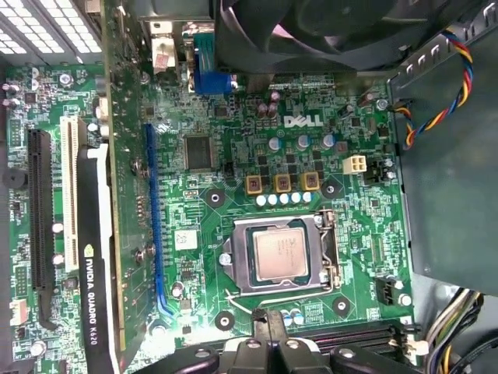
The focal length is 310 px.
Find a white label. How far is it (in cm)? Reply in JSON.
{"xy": [299, 121], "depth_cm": 20.4}
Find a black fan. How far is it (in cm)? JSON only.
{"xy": [263, 35], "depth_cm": 13.0}
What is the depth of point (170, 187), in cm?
18.9
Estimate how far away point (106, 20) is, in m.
0.121
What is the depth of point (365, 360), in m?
0.086
